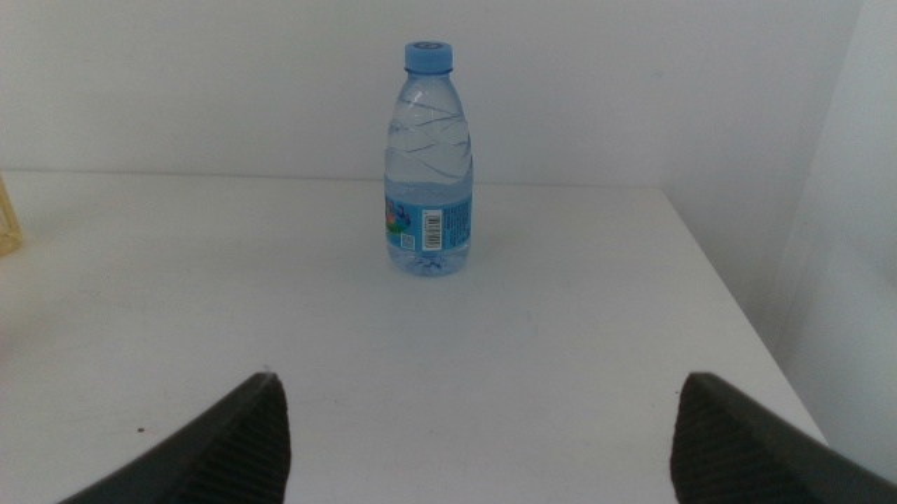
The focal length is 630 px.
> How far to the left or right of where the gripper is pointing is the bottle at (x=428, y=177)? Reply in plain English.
21 mm to the left or so.
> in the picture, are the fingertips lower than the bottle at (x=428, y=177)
Yes.
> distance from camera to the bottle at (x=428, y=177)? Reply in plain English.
Estimated at 443 mm.
